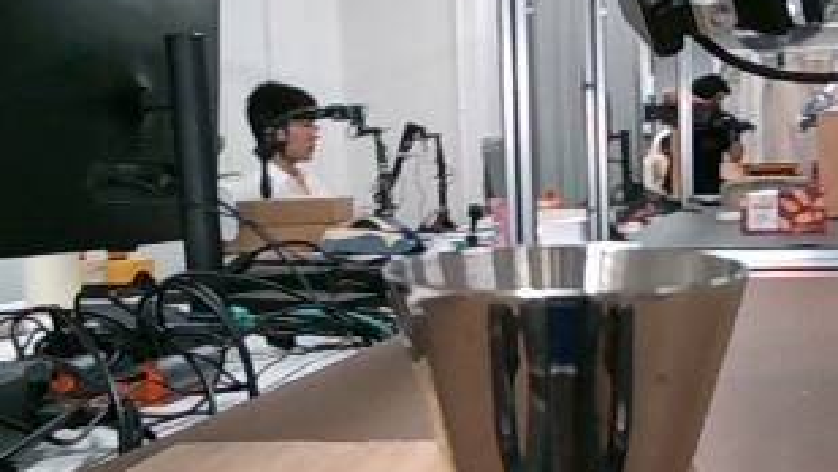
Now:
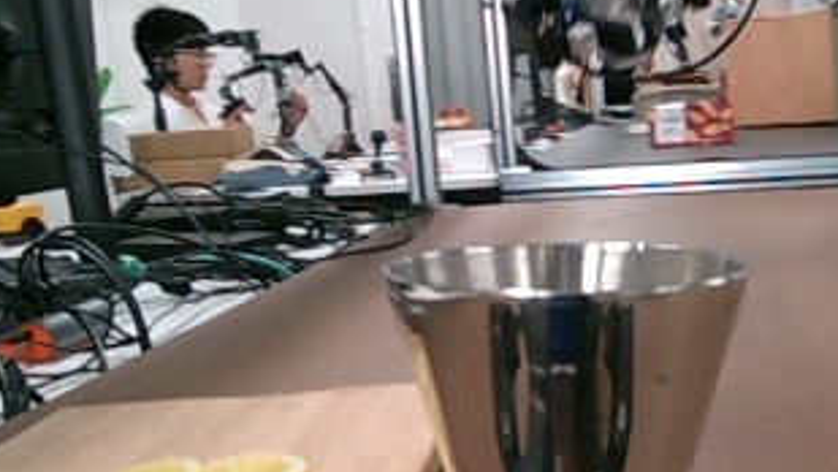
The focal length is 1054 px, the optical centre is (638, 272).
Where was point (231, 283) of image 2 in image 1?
[334, 339]
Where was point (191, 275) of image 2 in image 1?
[296, 329]
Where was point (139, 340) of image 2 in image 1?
[247, 387]
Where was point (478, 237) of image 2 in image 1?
hidden
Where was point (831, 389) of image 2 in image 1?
out of view
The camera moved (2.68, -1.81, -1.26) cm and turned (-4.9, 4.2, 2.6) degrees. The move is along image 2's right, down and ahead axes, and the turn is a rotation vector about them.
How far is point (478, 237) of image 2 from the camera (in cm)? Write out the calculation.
Same point in image 1: hidden, so can't triangulate
Depth ≈ 135.1 cm
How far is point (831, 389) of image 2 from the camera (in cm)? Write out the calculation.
Same point in image 1: out of view, so can't triangulate
Depth ≈ 62.1 cm
